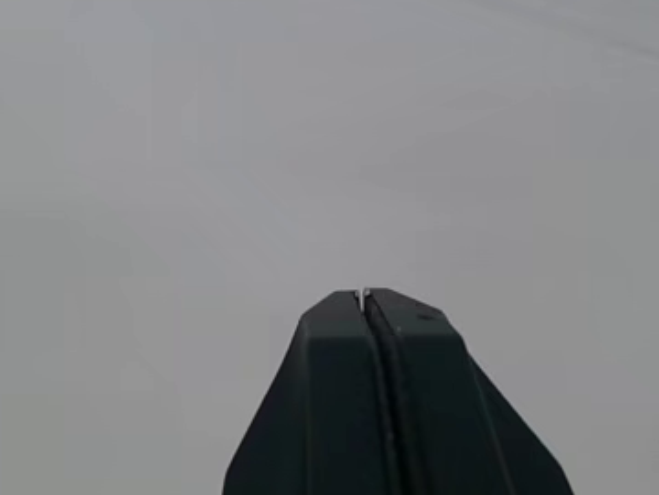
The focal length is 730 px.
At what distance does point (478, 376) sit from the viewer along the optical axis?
0.255 feet

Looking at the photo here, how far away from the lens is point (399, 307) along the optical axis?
0.086 metres

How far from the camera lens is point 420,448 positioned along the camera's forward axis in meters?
0.064

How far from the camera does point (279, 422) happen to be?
71 millimetres

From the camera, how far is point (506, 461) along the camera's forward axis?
0.068 m

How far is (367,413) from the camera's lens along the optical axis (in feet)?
0.220
